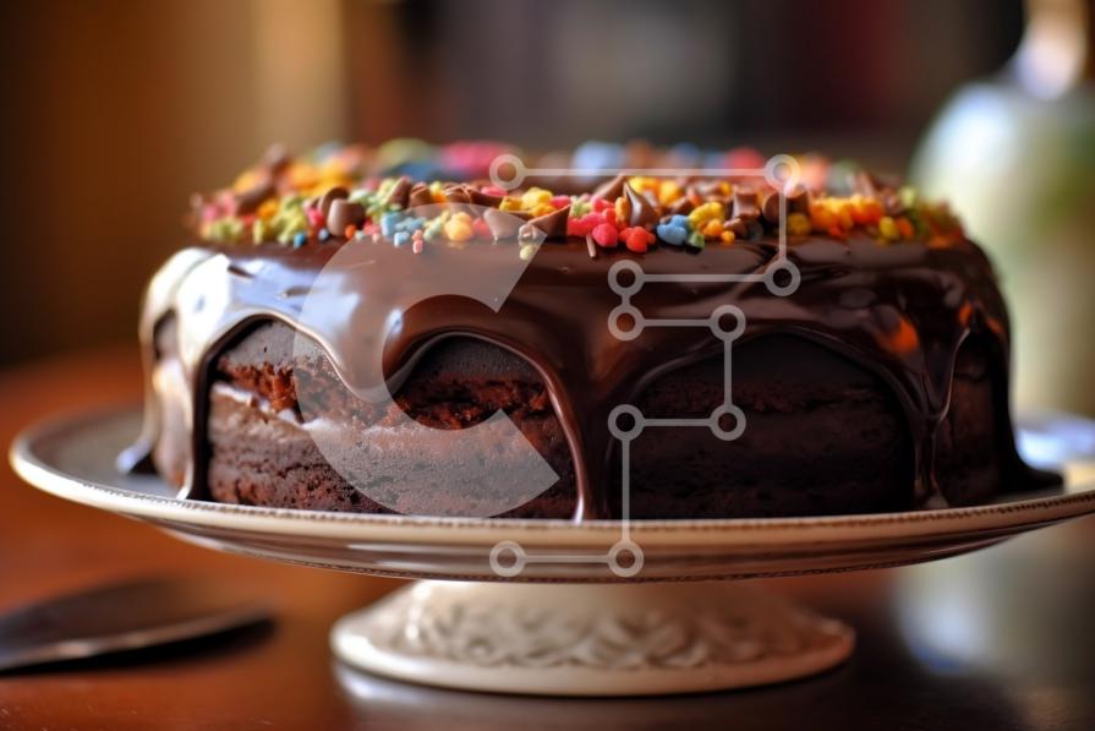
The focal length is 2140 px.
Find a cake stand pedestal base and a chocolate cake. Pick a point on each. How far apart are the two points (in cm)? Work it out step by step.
Cake stand pedestal base: pixel (587, 637), depth ≈ 58.6 cm
Chocolate cake: pixel (575, 344), depth ≈ 53.4 cm
Difference across the image ≈ 8.0 cm
Depth difference = 58.6 − 53.4 = 5.2 cm
Total distance = √(difference across the image² + depth difference²) = √(8.0² + 5.2²) = 9.5 cm
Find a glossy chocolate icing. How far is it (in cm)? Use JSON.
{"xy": [573, 326], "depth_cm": 53.5}
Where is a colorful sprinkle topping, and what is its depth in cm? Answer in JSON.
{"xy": [554, 214], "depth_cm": 55.0}
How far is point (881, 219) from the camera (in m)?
0.598
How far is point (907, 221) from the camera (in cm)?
60.7
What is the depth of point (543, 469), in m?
0.549
